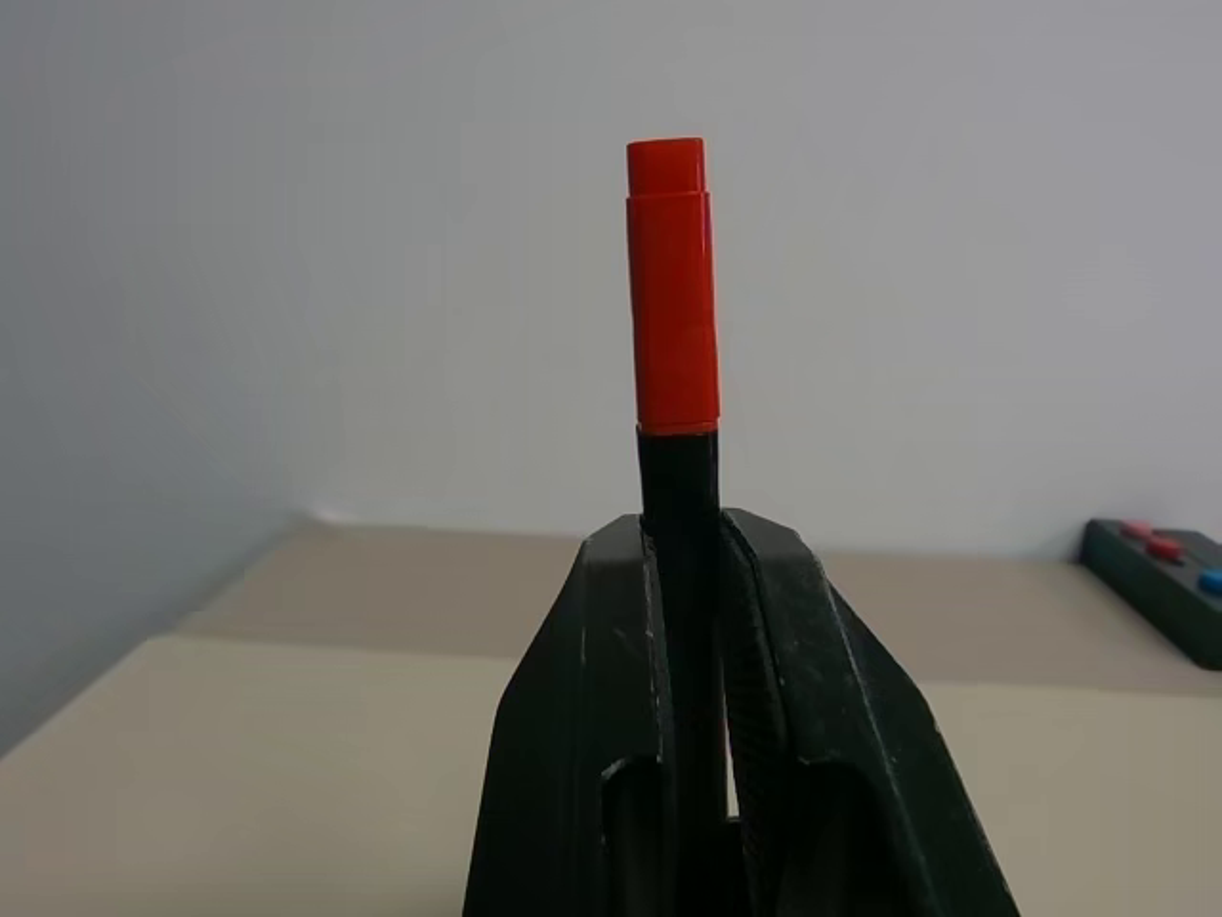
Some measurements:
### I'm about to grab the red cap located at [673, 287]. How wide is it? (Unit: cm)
1.1 centimeters

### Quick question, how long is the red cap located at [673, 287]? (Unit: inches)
1.4 inches

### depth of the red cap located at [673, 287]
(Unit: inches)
3.6 inches

